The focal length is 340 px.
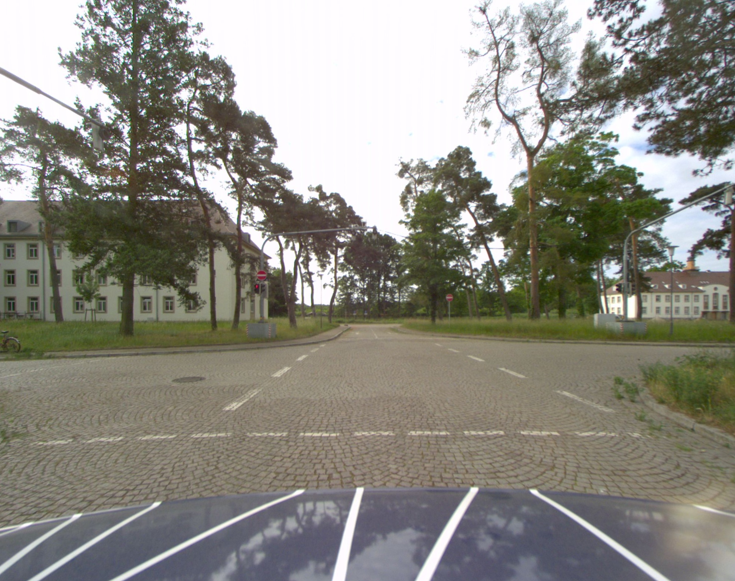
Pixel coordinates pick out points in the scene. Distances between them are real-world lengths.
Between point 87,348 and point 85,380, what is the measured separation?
8.13m

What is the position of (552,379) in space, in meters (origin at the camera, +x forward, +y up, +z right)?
(8.89, -2.37, 4.90)

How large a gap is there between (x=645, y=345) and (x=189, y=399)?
22.8 meters

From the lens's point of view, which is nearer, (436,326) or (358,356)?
(358,356)

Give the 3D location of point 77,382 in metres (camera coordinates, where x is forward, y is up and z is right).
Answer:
(8.48, -2.39, -7.54)

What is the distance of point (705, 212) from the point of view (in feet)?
97.8

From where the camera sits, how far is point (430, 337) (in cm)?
2630

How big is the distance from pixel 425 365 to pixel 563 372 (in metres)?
4.03

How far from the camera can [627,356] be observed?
13.7 m

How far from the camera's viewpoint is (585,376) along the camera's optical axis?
9.39 m

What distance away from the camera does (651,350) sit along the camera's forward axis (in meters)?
16.2

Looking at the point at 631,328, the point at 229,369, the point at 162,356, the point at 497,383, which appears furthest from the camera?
the point at 631,328

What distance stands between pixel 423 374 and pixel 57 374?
10.7m

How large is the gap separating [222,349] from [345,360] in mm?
7273

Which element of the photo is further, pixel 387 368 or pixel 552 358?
pixel 552 358

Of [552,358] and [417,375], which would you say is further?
[552,358]

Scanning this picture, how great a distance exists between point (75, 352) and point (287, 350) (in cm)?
895

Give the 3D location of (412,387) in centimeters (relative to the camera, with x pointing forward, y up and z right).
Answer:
(771, -225, 105)

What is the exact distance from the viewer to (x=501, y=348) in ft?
58.0

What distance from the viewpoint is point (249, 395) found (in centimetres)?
693

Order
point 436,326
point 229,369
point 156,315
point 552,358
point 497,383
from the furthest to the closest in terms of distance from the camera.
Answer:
point 156,315, point 436,326, point 552,358, point 229,369, point 497,383

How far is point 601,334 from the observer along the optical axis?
21.0 metres

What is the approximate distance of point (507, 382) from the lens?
27.7ft
